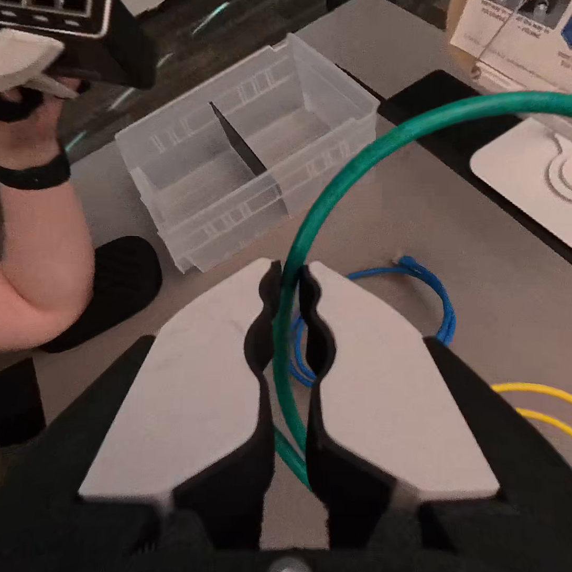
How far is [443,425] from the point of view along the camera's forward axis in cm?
7.4

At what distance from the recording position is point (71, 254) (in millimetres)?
464

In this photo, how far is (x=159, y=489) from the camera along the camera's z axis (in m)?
0.065

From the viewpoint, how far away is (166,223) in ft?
1.956

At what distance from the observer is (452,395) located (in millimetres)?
80

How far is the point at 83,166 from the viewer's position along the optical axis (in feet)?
2.391

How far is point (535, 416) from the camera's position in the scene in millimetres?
366

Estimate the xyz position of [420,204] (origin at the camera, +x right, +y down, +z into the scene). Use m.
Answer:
(0.165, -0.099, 0.513)

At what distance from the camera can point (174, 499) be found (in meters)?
0.064

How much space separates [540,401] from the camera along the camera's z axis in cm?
37.3
